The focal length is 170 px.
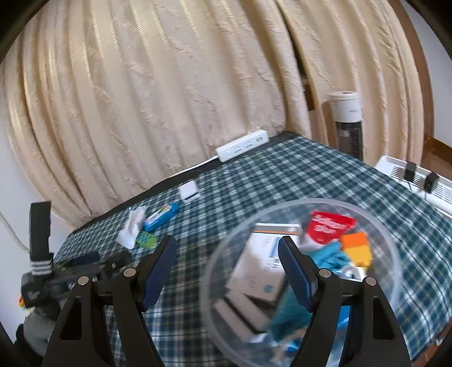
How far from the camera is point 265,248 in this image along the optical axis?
0.201 meters

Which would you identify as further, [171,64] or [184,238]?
[171,64]

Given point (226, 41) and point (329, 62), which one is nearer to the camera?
point (226, 41)

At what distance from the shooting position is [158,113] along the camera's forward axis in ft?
1.610

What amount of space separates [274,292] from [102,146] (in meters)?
0.671

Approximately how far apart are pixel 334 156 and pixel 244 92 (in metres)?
0.335

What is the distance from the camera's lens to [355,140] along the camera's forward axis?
50.7cm

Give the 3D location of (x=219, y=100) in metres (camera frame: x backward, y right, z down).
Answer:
(-0.517, -0.022, -0.298)

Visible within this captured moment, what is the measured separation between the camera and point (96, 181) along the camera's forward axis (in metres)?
0.550

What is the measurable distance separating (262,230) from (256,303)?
102 millimetres

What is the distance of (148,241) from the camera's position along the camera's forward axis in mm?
330

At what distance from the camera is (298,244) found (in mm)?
188

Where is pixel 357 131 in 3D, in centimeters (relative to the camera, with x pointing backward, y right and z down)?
(-47.8, 48.4, -22.0)

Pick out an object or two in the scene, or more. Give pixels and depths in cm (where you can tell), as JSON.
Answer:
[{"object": "white carton", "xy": [258, 271], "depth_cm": 18.0}, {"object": "orange block", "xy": [357, 249], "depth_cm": 13.8}, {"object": "red packet", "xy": [329, 225], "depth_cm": 19.2}, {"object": "bowl", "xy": [395, 251]}, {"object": "tall fan", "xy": [347, 124], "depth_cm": 46.9}]

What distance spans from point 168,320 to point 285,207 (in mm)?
233

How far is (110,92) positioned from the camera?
41.2 centimetres

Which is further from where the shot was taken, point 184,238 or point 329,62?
point 329,62

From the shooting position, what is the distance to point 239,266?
0.199 metres
